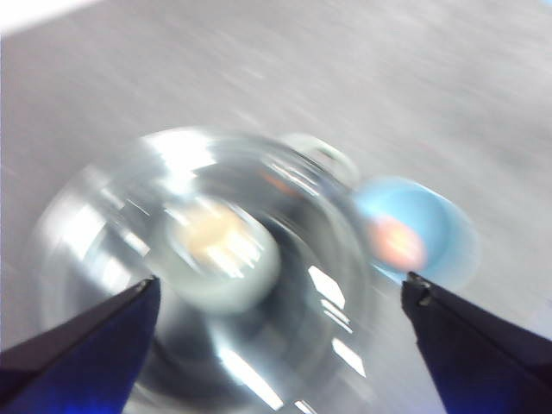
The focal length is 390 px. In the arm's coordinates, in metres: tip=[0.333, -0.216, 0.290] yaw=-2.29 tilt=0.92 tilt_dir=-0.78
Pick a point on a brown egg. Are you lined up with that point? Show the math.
Brown egg: pixel (398, 246)
Spot straight below the gripper: (260, 392)
Offset right in the image ≈ 0.142 m
Offset up in the image ≈ 0.139 m
Image right, in the arm's axes = (cos(yaw), sin(yaw)) = (cos(-2.29), sin(-2.29)) = (-0.659, -0.752)
Image up, in the arm's axes = (-sin(yaw), cos(yaw)) = (0.752, -0.659)
Move = offset right * image right + offset up * image up = 0.142 * (-0.659, -0.752) + 0.139 * (0.752, -0.659) = (0.011, -0.198) m
Goal = tip + move = (0.333, -0.216) + (0.011, -0.198) = (0.344, -0.414) m
Distance to move = sqrt(0.011^2 + (-0.198)^2) = 0.198 m
Lined up (within 0.02 m)? 0.198 >= 0.02, so no
